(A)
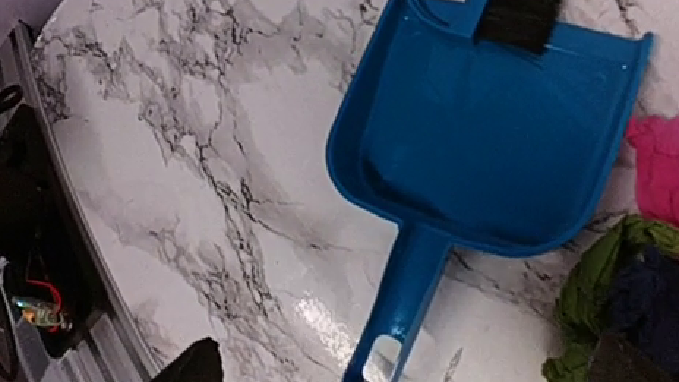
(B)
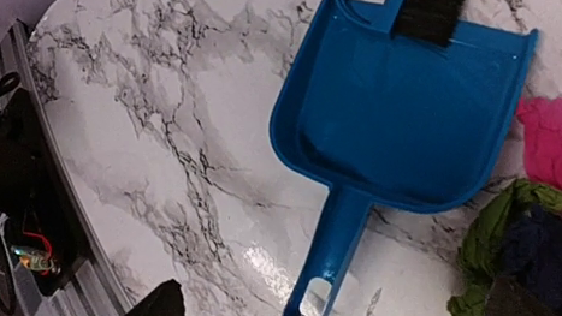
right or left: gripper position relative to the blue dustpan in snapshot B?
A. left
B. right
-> A
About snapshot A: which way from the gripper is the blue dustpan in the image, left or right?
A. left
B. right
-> B
